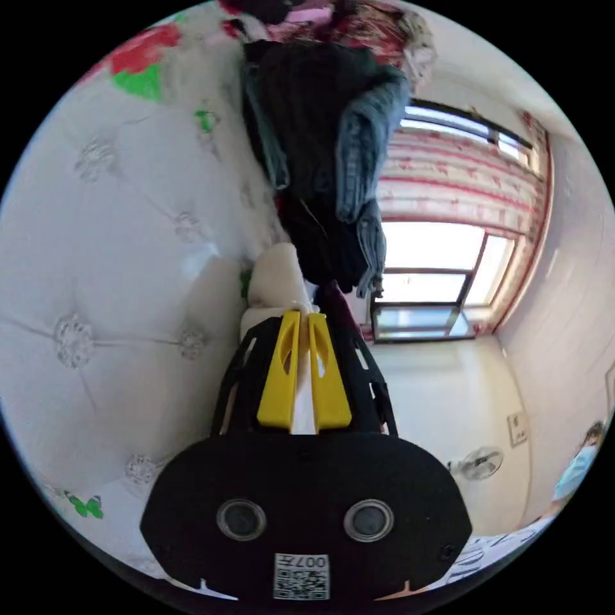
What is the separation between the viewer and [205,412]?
0.563ft

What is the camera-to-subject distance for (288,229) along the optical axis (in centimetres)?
47.0

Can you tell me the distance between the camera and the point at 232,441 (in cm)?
4.7

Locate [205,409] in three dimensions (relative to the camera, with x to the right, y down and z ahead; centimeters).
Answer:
(-12.3, 11.1, 17.2)

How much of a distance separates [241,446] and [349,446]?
3.4 centimetres

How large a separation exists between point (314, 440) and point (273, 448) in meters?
0.013

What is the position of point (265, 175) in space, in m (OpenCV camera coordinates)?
(-0.097, -0.299, 0.315)

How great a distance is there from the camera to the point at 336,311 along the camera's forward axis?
80.1 cm

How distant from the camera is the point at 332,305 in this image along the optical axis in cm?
79.9

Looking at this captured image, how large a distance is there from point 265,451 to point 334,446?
0.85 inches

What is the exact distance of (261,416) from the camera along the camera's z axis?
6.1cm

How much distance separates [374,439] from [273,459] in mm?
33

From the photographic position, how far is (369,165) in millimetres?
241

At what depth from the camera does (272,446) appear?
0.046 m

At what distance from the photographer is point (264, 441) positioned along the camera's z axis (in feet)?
0.157

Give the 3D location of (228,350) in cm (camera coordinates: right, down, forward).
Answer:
(-11.1, 4.9, 22.6)
